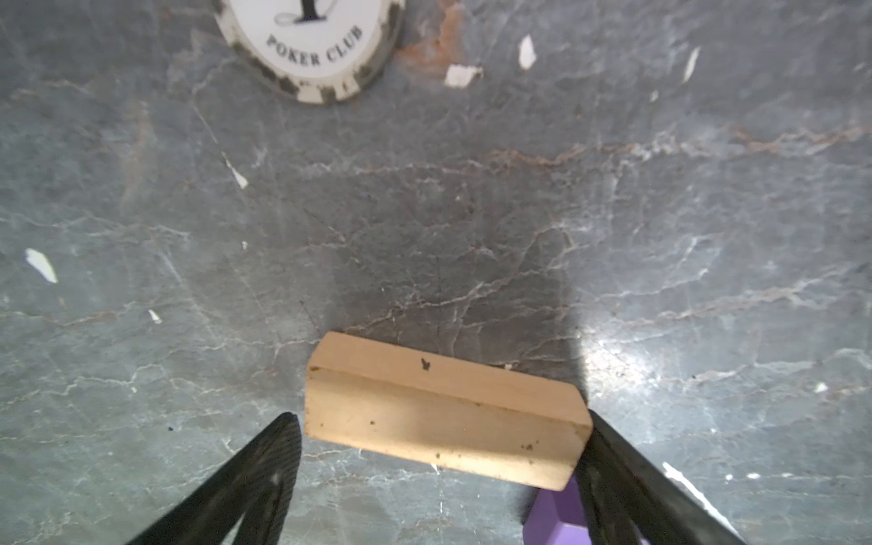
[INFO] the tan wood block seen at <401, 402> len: 7.3 centimetres
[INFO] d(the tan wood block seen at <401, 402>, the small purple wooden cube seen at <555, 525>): 6.4 centimetres
